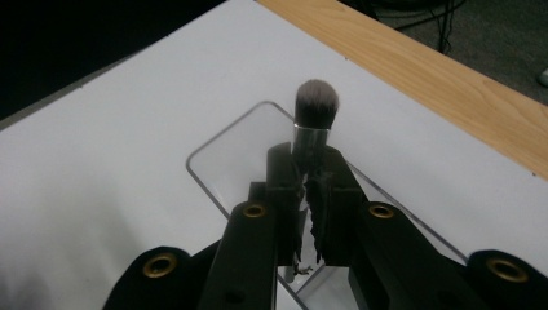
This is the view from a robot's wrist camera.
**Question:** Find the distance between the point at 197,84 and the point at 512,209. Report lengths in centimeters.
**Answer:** Best guess: 31.2 cm.

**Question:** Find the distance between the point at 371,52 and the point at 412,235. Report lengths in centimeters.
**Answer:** Best guess: 32.5 cm.

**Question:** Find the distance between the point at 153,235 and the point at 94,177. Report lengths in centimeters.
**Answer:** Best guess: 9.2 cm.

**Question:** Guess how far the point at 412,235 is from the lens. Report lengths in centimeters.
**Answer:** 6.0 cm from the camera.

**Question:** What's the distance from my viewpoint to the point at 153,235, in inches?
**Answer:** Roughly 9.2 in from the viewpoint.

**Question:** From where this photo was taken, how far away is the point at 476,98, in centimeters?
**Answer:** The depth is 29.0 cm.

